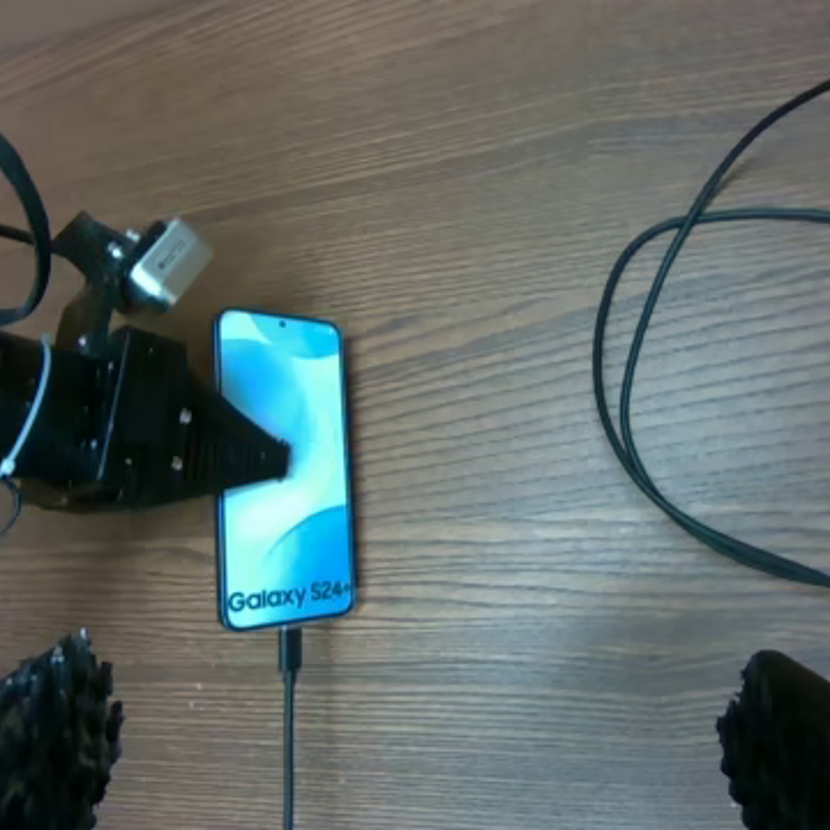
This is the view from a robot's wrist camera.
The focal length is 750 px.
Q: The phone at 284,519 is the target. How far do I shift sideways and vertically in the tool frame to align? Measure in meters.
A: Left: 0.077 meters, down: 0.136 meters.
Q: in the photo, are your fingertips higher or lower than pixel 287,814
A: Higher.
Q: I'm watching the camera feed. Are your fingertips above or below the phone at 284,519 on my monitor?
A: Below.
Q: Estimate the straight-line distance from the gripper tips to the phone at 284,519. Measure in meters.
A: Approx. 0.294 meters.
